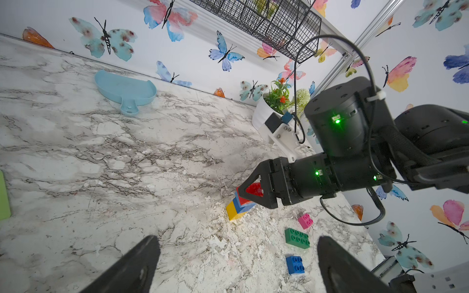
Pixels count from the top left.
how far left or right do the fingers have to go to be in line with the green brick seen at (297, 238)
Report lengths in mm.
right: 156 mm
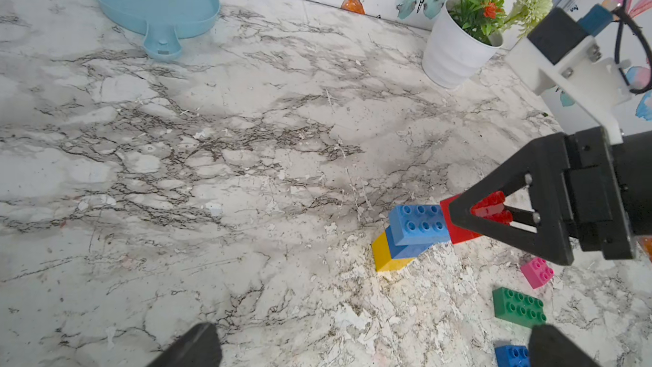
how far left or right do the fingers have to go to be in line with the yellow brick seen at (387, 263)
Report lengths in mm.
right: 19 mm
